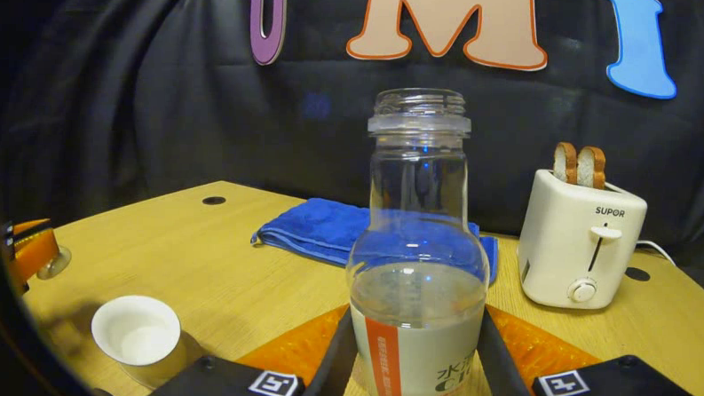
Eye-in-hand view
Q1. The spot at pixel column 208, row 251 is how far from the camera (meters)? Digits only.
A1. 0.394

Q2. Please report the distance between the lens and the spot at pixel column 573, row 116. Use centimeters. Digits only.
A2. 35.9

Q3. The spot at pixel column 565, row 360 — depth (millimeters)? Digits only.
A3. 67

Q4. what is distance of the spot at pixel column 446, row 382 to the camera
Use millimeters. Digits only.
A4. 99

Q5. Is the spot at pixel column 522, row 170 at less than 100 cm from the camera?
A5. yes

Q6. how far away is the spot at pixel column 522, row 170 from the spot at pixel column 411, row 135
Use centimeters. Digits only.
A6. 44.4

